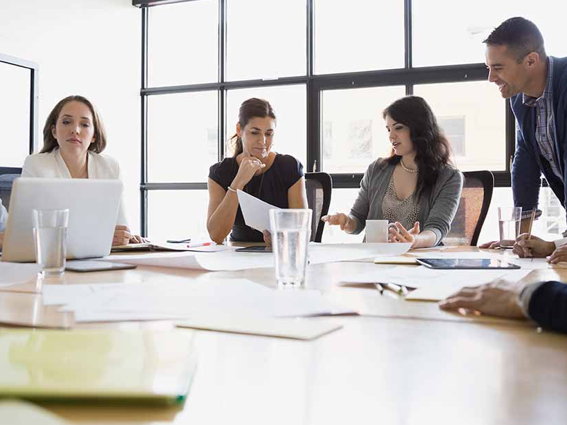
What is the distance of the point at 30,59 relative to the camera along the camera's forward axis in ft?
15.4

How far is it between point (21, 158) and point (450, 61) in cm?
328

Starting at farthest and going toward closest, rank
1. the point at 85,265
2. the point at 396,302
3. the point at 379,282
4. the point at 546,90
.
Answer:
the point at 546,90, the point at 85,265, the point at 379,282, the point at 396,302

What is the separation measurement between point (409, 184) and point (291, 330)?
2.36 m

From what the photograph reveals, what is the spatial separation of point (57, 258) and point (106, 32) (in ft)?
15.3

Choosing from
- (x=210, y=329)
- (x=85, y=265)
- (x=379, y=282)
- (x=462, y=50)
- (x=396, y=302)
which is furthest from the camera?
(x=462, y=50)

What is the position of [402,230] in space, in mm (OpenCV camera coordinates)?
(424, 64, 2343)

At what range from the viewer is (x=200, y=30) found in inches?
227

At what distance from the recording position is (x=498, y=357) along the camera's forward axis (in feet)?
2.27

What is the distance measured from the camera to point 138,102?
595 centimetres

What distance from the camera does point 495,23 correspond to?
489cm

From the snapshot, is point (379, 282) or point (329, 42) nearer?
point (379, 282)

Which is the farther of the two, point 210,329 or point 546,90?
point 546,90

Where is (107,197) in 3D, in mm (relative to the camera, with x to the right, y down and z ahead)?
(-451, -39, 1633)

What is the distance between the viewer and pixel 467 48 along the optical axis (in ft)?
16.3

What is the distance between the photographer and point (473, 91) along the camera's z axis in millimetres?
4968

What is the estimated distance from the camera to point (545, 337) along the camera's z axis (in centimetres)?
80

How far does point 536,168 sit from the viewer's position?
2.90 meters

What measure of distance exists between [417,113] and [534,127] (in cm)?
52

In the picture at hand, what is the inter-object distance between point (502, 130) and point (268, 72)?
6.45ft

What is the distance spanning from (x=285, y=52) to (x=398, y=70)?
100 cm

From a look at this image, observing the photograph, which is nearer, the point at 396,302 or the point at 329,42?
the point at 396,302

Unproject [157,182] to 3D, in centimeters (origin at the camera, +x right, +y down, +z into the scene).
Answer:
(-117, -28, 595)
